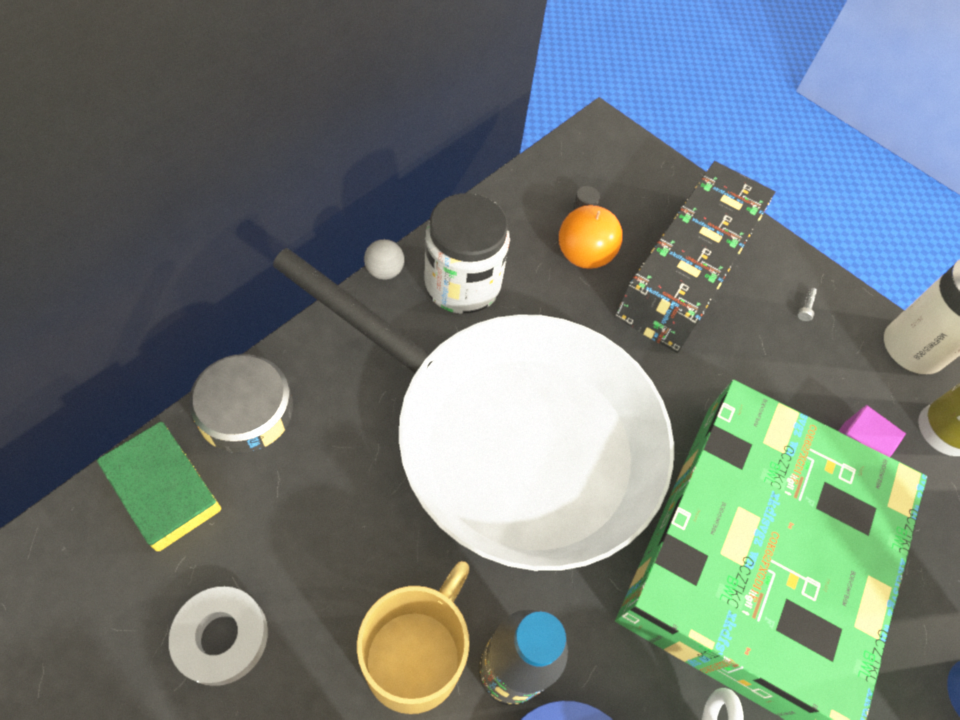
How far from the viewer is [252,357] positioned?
0.67m

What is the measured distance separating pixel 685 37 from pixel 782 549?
1.91m

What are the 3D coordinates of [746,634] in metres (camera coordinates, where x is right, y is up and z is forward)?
(0.200, -0.206, 0.555)

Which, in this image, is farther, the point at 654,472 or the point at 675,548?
the point at 654,472

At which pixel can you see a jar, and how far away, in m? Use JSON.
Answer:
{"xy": [465, 252], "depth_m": 0.663}

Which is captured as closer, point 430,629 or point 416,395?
point 430,629

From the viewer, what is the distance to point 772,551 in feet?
1.93

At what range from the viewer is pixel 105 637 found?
575 millimetres

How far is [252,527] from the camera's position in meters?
0.63

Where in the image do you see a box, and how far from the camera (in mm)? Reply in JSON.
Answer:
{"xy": [778, 559], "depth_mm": 586}

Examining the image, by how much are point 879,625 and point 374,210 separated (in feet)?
2.26

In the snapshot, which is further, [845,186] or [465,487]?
[845,186]

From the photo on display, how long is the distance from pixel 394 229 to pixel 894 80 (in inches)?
59.79

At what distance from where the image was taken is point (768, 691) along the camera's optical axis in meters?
0.55

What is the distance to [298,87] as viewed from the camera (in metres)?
0.69

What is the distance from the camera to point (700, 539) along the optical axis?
0.59m

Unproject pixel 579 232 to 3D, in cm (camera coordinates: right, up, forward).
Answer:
(10.0, 12.9, 74.5)

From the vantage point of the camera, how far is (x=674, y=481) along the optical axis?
0.68 m

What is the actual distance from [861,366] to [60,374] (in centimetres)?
79.4
